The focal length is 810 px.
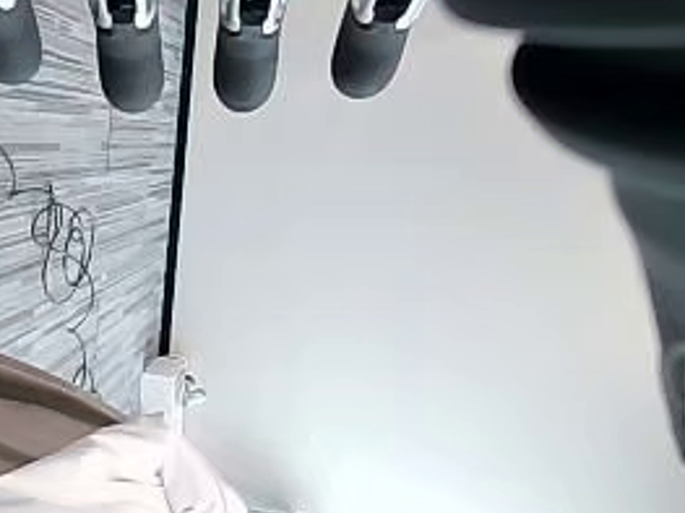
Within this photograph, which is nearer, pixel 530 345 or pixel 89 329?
pixel 89 329

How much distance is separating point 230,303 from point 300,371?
33.4 cm

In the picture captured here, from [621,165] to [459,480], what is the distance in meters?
2.815

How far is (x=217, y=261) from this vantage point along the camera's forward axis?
2750 mm

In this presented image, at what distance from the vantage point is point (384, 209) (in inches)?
105.98

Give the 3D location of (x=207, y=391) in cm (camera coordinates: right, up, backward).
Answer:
(-47.9, -47.5, -280.6)

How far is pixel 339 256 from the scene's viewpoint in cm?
271.9

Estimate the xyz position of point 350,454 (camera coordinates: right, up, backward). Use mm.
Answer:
(19, -677, -2792)

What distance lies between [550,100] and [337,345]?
267.5 cm

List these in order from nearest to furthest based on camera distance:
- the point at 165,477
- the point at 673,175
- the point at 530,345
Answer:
the point at 673,175 < the point at 165,477 < the point at 530,345

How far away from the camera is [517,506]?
9.118ft

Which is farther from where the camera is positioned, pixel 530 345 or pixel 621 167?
pixel 530 345

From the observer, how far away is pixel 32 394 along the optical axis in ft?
2.880

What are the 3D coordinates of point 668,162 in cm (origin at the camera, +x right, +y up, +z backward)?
(3.3, 0.9, -8.8)

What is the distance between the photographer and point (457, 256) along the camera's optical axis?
2.694 m

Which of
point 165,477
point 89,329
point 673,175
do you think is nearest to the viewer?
point 673,175

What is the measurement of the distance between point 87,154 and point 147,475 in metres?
1.349

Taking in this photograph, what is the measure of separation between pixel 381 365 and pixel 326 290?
312mm

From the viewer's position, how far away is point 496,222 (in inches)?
105.35

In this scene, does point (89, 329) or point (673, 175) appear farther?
point (89, 329)

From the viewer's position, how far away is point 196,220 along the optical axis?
2.738 m

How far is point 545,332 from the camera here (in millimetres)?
2704
